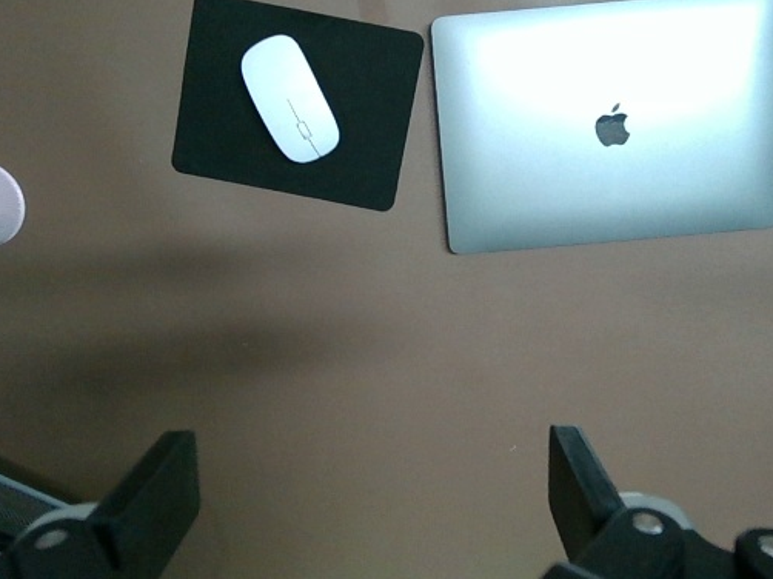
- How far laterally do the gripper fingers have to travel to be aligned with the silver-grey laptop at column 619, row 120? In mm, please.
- 192 millimetres right.
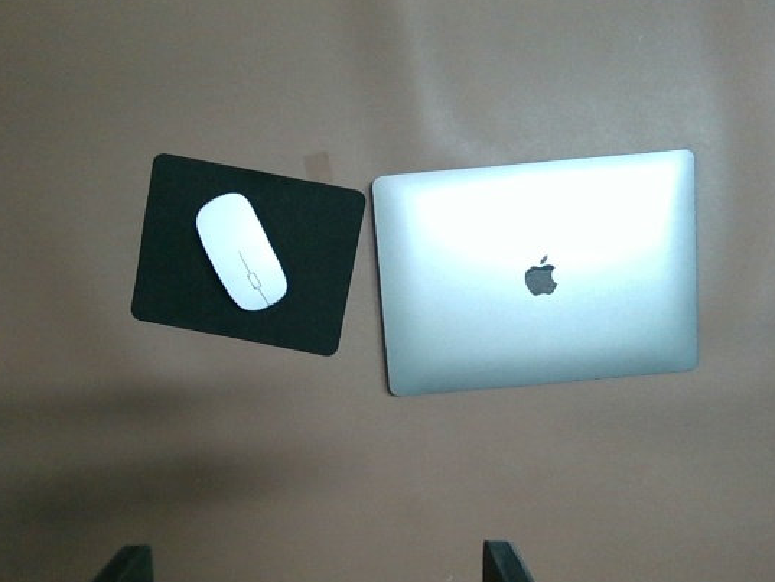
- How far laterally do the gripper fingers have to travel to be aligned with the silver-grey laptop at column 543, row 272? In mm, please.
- 188 millimetres right.
